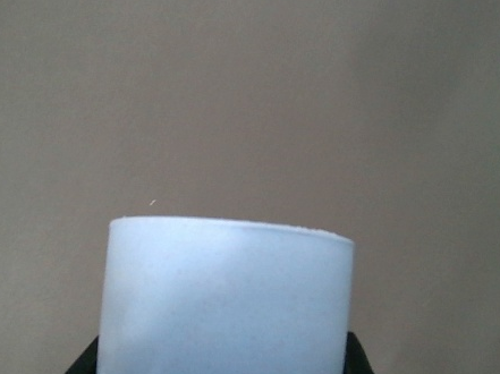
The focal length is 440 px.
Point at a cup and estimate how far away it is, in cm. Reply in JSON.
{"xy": [223, 329], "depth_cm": 10.4}
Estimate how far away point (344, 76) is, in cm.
48.0
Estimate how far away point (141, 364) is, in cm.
10.8
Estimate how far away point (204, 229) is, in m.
0.11
